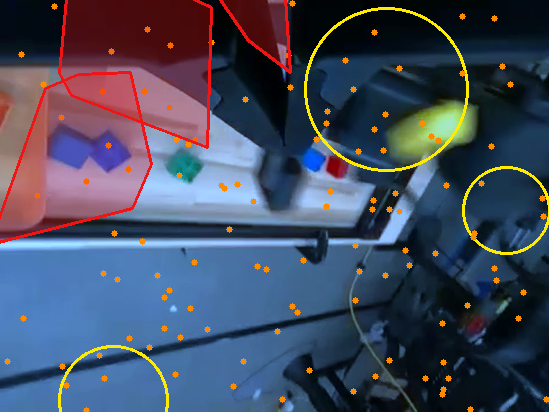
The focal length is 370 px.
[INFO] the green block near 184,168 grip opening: 0.039 meters
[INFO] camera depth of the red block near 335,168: 0.625 meters
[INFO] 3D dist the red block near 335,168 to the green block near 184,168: 0.255 meters
